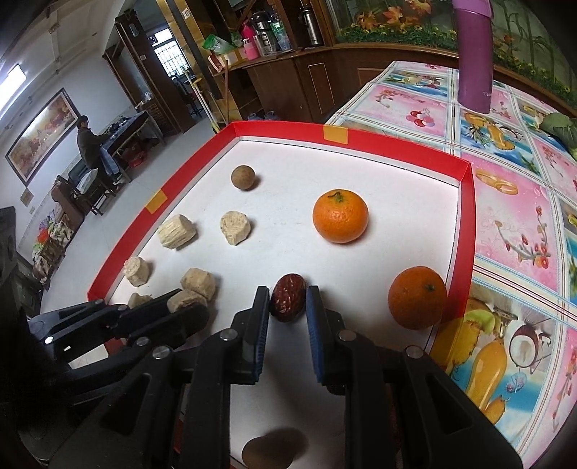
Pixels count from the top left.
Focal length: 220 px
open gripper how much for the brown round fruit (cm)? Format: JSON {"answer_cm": 2.2}
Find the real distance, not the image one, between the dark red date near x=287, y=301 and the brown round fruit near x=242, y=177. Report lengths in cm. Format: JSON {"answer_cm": 11.9}
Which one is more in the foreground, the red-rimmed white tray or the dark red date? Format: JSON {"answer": "dark red date"}
